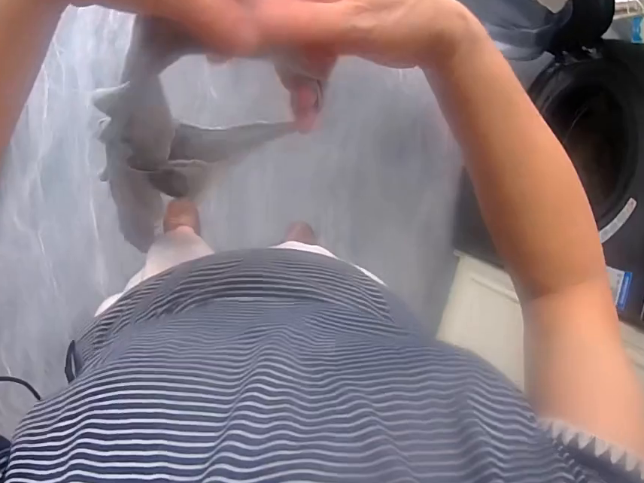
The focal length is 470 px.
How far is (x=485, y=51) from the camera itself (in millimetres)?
238

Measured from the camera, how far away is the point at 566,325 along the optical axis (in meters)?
0.253

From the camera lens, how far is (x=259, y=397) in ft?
0.653

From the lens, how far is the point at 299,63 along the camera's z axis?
0.229 metres

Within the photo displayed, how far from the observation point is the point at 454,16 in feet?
0.743
